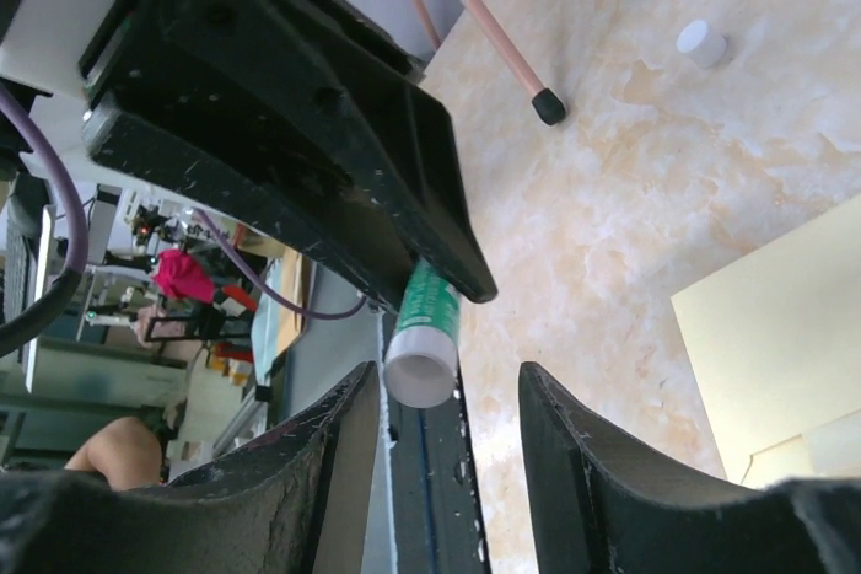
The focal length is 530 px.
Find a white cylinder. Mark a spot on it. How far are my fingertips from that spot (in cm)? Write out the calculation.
Where the fingertips would meet: at (450, 372), depth ≈ 14.9 cm
White cylinder: at (700, 42), depth ≈ 30.2 cm
Forward = object depth − fingertip depth = 30.2 − 14.9 = 15.3 cm
Right of the fingertips ≈ 13.9 cm
Down from the fingertips ≈ -16.7 cm
Straight-line distance = √(forward² + right² + down²) = √(15.3² + 13.9² + (-16.7)²) = 26.6 cm
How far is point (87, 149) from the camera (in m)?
0.145
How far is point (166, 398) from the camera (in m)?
4.981
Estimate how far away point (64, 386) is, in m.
4.528
